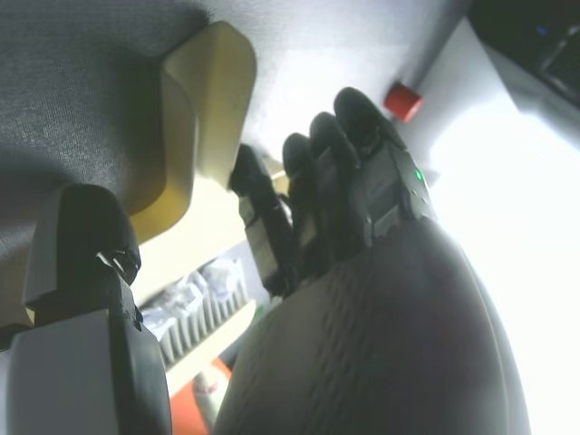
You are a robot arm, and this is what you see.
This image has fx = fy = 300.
(1) Tell me how far into the scene pixel (529,309) sits, measured from the camera.
(a) 44.1 centimeters
(b) 86.6 centimeters
Solution: (a)
(2) I want to know how far pixel (175,328) is from the camera.
(a) 27.7 centimeters
(b) 41.3 centimeters
Solution: (a)
(3) Tell me: pixel (101,42) or pixel (510,218), which is nearer the camera?
(a) pixel (510,218)
(b) pixel (101,42)
Solution: (b)
(4) Depth to pixel (477,15), please.
(a) 12.3 centimeters
(b) 20.4 centimeters
(c) 33.8 centimeters
Solution: (c)
(5) Camera distance of pixel (32,82)?
(a) 8.1 centimeters
(b) 16.0 centimeters
(c) 31.4 centimeters
(d) 4.1 centimeters
Solution: (a)
